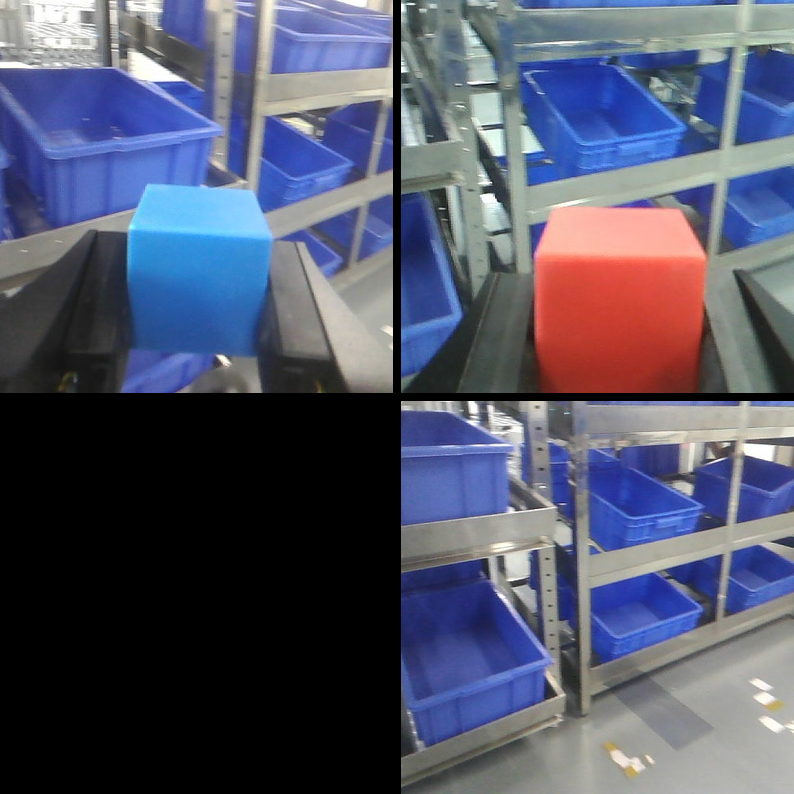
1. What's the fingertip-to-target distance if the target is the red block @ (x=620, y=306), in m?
0.016 m.
